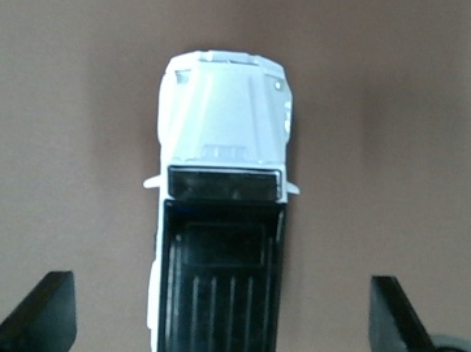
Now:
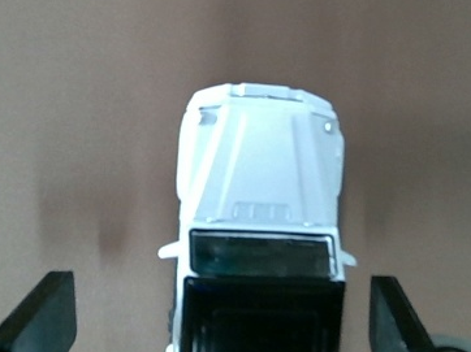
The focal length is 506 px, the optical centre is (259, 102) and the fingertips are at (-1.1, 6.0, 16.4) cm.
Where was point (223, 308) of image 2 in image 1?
[193, 222]
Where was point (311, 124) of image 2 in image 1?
[264, 83]
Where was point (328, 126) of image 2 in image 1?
[278, 85]
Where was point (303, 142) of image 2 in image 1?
[258, 97]
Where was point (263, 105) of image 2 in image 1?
[226, 68]
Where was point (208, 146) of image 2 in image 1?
[182, 101]
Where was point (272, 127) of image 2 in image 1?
[233, 86]
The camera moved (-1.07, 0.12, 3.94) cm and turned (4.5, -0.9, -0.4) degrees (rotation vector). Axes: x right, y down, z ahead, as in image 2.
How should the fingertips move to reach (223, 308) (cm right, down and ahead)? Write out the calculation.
Same point in image 1: (193, 222)
Lens distortion: small
Without the rotation = (193, 222) rotated by (-4.5, 0.9, 0.4) degrees = (199, 264)
Parallax in y = 264 - 308 = -44 px
Pixels from centre = 264 - 102 = 162 px
Depth = (focal length × move down - pixels from centre × move ahead) / parallax = (506 × 0.12 - 162 × 3.94) / (-44) = (60.72 - 638.28) / (-44) = -577.56 / (-44) = 13.1 cm
Right of the camera = (x - centre x) × depth / focal length = (223 - 259) × 13.1 / 506 = -0.9 cm
Down from the camera = (y - centre y) × depth / focal length = (308 - 102) × 13.1 / 506 = 5.3 cm
Offset = (right, down, depth) - fingertips = (-0.9, 5.3, 13.1) - (-1.1, 6.0, 16.4) = (0.2, -0.7, -3.3) cm
Between the fingers? maybe
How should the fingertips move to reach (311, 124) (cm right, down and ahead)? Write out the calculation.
Same point in image 1: (264, 83)
Lens distortion: small
Without the rotation = (264, 83) rotated by (-4.5, 0.9, 0.4) degrees = (272, 123)
Parallax in x = 272 - 311 = -39 px
Pixels from centre = 272 - 259 = 13 px
Depth = (focal length × move right - pixels from centre × move ahead) / parallax = (506 × (-1.07) - 13 × 3.94) / (-39) = (-541.42 - 51.22) / (-39) = -592.64 / (-39) = 15.2 cm
Right of the camera = (x - centre x) × depth / focal length = (311 - 259) × 15.2 / 506 = 1.6 cm
Down from the camera = (y - centre y) × depth / focal length = (124 - 102) × 15.2 / 506 = 0.7 cm
Offset = (right, down, depth) - fingertips = (1.6, 0.7, 15.2) - (-1.1, 6.0, 16.4) = (2.7, -5.3, -1.2) cm
Between the fingers? no
